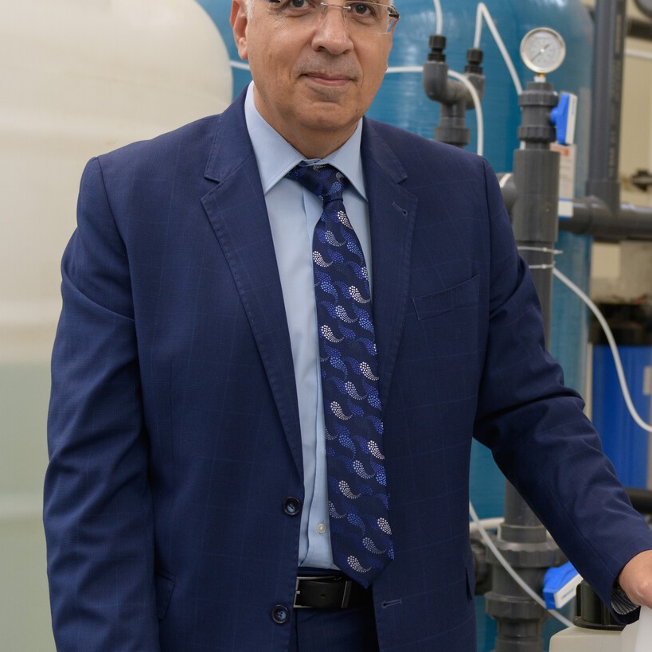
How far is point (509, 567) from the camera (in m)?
1.922
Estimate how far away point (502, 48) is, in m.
2.596
